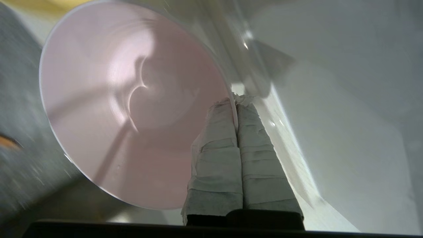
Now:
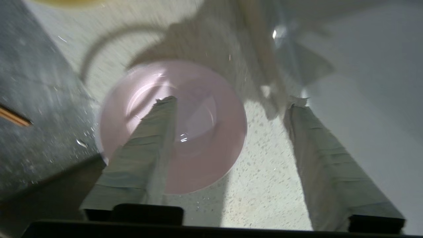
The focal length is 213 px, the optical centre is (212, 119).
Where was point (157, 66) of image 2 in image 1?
moved
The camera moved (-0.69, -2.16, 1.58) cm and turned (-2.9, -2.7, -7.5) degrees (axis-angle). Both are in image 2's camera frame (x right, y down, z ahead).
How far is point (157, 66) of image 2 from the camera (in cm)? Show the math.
Same point in image 1: it moved, so can't triangulate
Estimated depth ≈ 21.6 cm
